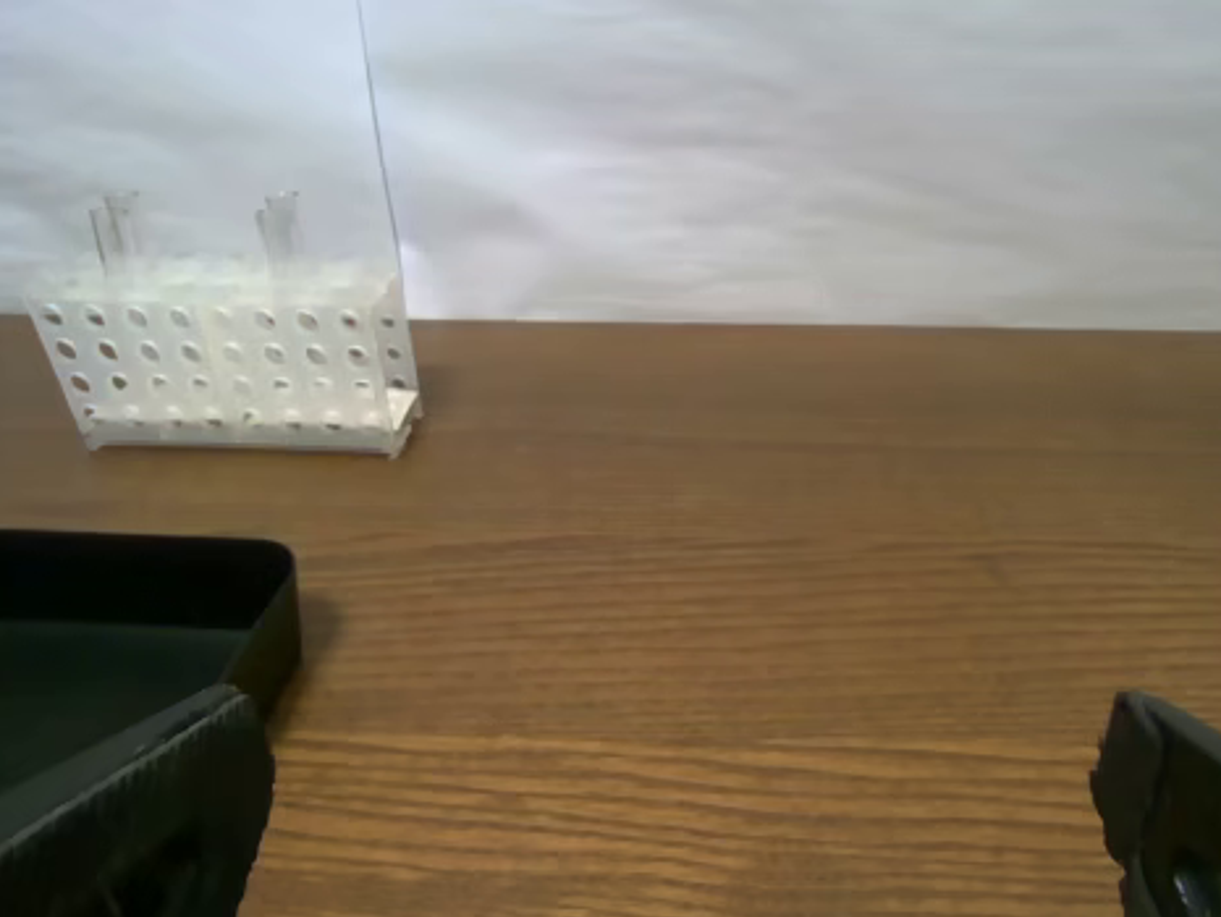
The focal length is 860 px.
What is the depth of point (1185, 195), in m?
0.565
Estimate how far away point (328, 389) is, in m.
0.451
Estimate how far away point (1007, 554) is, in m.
0.395
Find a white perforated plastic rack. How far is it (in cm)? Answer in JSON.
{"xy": [216, 352], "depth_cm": 44.2}
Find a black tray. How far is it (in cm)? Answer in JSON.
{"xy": [35, 637], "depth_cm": 34.3}
